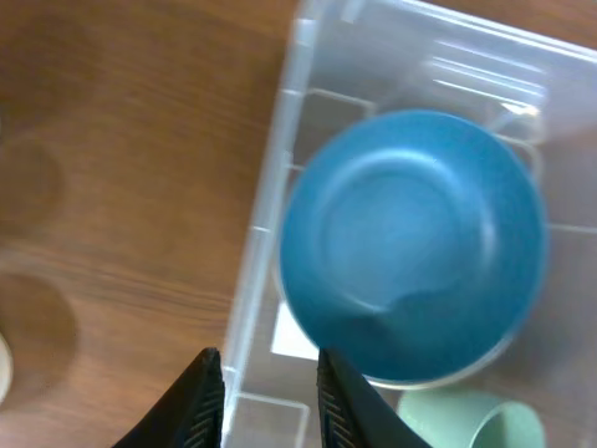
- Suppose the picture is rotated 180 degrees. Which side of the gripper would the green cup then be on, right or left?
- left
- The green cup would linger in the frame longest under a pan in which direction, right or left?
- right
